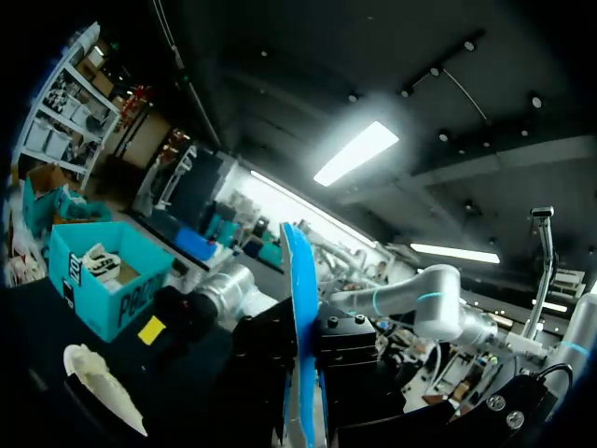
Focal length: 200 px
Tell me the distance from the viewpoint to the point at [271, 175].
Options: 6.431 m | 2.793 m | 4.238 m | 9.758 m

4.238 m

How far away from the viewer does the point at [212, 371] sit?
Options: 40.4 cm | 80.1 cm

40.4 cm

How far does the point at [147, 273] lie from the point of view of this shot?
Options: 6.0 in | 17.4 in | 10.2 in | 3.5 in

17.4 in

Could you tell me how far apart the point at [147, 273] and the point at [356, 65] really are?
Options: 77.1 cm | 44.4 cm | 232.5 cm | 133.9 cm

232.5 cm

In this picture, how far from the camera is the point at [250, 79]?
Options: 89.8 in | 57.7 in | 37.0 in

89.8 in

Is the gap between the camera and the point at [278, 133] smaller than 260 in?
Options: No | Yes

Yes

